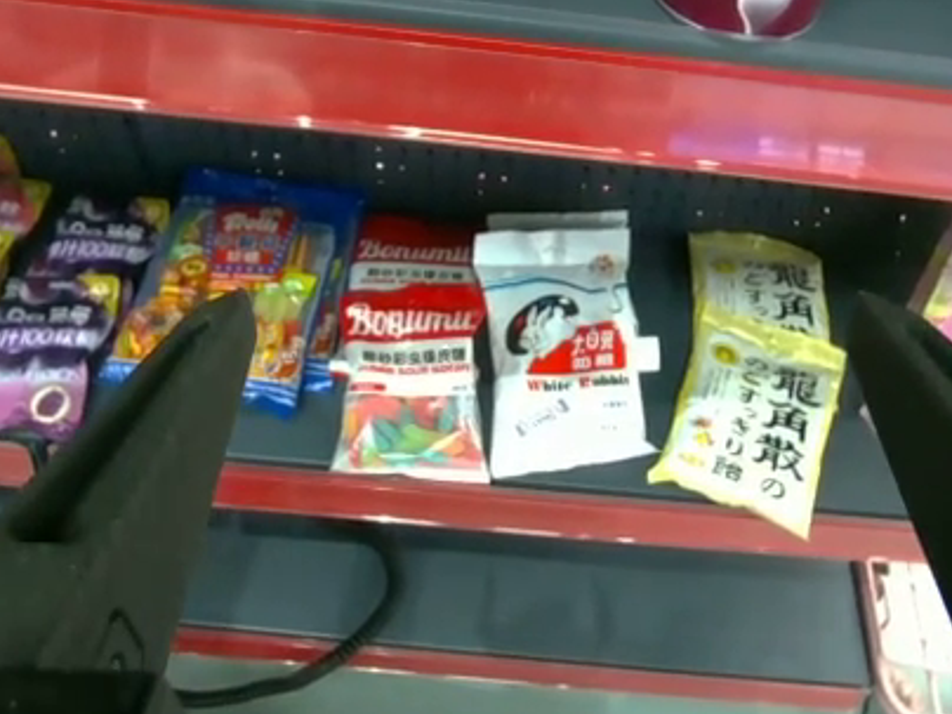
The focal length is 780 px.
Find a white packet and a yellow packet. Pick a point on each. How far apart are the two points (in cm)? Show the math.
White packet: pixel (562, 345), depth ≈ 66.0 cm
Yellow packet: pixel (762, 380), depth ≈ 68.3 cm
Difference across the image ≈ 18.1 cm
Depth difference = 68.3 - 66.0 = 2.3 cm
Distance = √(difference across the image² + depth difference²) = √(18.1² + 2.3²) = 18.2 cm
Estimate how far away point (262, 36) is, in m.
0.276
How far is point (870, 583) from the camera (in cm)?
101.9
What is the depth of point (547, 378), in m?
0.652
